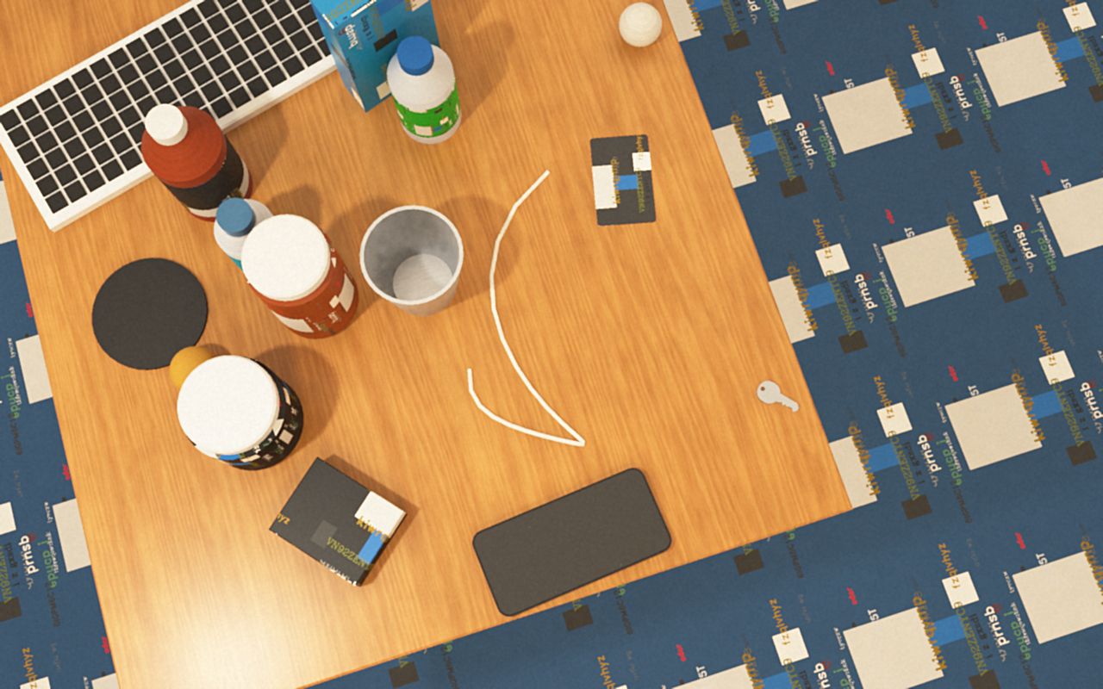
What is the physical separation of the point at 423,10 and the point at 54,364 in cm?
45.3

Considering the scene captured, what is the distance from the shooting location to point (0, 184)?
2.07 metres

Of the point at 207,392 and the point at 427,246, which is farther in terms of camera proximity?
the point at 427,246

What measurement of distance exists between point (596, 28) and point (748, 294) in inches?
11.56

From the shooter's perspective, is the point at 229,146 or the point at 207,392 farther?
the point at 229,146

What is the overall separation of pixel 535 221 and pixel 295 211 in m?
0.22

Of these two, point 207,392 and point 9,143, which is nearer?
point 207,392

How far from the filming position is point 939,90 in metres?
2.10

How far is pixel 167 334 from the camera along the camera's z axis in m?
1.07

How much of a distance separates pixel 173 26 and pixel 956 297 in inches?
54.29

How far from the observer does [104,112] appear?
110.6 centimetres

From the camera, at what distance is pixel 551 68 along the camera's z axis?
113.1 cm

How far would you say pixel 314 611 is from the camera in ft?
3.35

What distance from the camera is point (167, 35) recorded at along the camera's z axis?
112.3 centimetres

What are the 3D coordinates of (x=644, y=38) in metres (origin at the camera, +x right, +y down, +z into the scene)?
(0.085, -0.282, 1.107)

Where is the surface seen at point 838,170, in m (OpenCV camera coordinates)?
(0.494, -0.300, 2.064)

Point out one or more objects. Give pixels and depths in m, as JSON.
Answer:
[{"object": "box", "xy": [338, 522], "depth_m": 1.010}]

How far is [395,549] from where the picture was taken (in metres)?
1.03
